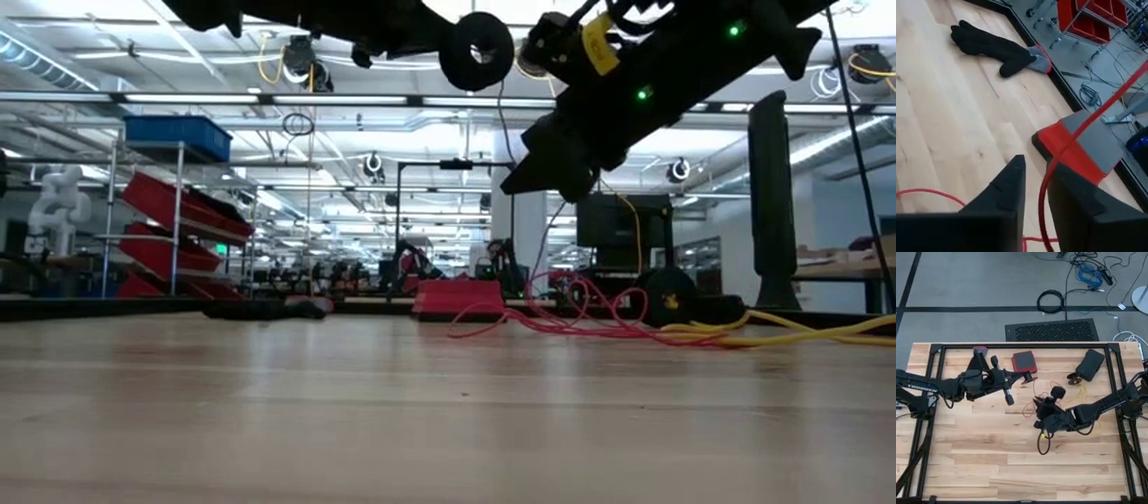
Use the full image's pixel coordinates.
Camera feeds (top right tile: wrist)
1. by how far is the black glove @ (993, 45) above or below the gripper axis in the wrist cam image
4.9cm up.
2. How far does the hand have to reach forward to get level with the black glove @ (993, 45)?
35.0cm.
3. How far is the black glove @ (993, 45) laterally from where the fingertips are?
5.2cm to the left.
